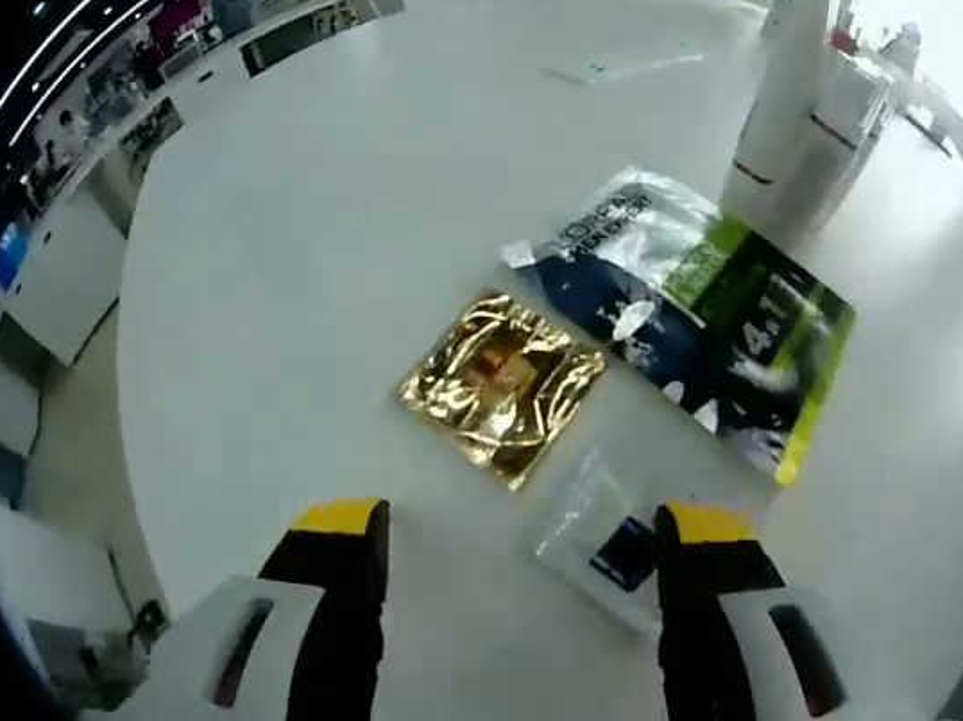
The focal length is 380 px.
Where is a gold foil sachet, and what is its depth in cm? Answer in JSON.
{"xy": [505, 378], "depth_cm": 14.7}
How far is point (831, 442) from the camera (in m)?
0.125
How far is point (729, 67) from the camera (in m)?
0.337
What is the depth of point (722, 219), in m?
0.186
